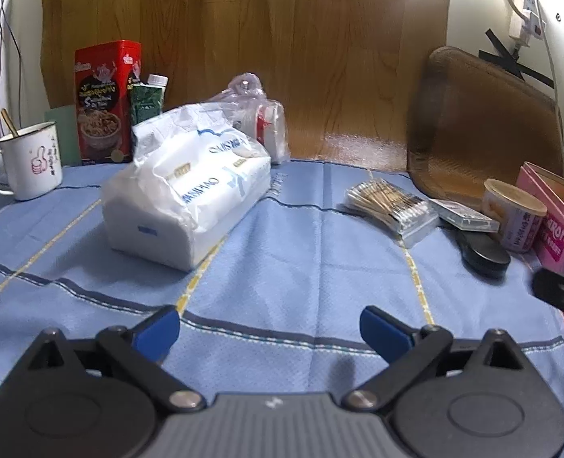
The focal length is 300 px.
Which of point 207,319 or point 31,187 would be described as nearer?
point 207,319

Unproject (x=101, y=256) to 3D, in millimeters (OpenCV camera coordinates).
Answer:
(-137, 20, 199)

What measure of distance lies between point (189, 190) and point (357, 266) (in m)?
0.133

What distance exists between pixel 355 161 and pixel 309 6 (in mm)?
267

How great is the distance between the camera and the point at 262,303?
0.578 feet

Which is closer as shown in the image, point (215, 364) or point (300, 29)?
point (215, 364)

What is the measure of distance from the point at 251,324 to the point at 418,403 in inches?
4.73

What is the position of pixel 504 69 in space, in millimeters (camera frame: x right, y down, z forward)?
(418, -302, 386)

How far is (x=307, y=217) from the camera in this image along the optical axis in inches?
10.88

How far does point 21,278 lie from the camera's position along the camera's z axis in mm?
162

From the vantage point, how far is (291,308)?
0.175 meters

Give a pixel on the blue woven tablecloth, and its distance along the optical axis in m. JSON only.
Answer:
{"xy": [291, 269], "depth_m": 0.208}

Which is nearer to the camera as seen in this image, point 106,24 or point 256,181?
point 256,181

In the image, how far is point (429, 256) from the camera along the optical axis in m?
0.235

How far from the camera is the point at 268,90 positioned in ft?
1.482

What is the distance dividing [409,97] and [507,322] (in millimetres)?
405

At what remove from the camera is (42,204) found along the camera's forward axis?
0.866 feet

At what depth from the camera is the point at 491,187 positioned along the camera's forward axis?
27.1 centimetres
